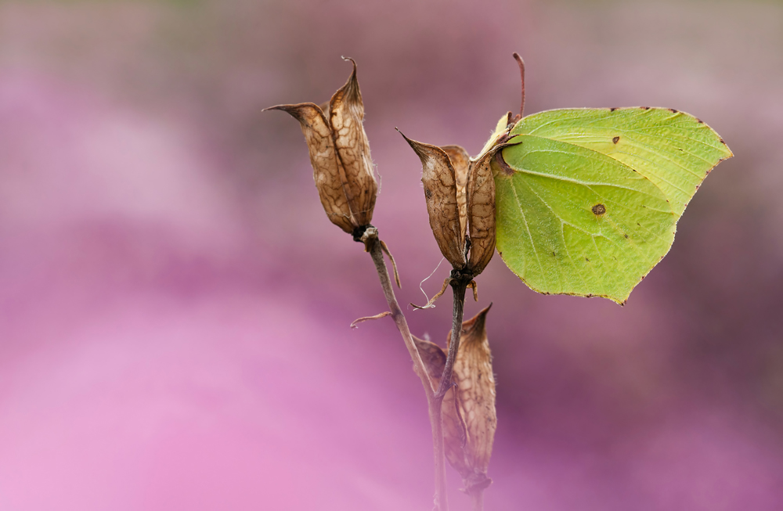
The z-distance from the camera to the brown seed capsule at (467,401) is 77 millimeters.
